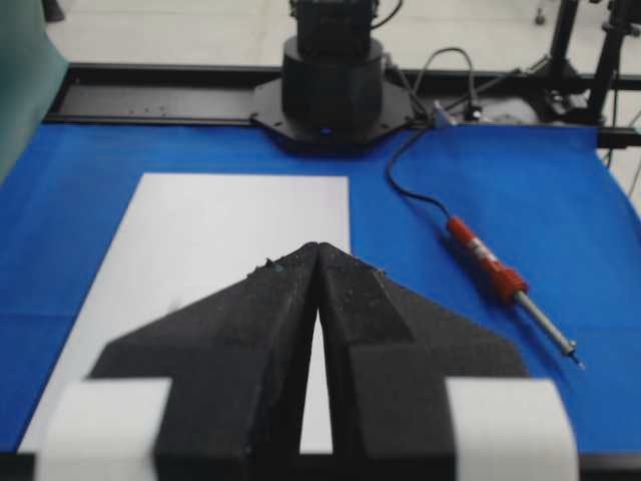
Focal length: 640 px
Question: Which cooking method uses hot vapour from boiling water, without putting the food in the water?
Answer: Steaming

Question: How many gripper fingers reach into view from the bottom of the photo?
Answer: Two gripper fingers are visible.

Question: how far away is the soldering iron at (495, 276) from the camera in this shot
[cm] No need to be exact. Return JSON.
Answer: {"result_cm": 53}

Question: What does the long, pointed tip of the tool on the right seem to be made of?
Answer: Metal

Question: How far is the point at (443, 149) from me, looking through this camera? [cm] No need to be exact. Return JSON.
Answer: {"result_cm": 75}

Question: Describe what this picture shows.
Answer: A robot gripper is over a blue-covered work surface with a white rectangular sheet on the left, a red-handled corded soldering iron on the right, and a black robot base at the back.

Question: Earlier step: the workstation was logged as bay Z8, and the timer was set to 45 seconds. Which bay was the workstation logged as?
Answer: The workstation was logged as bay Z8.

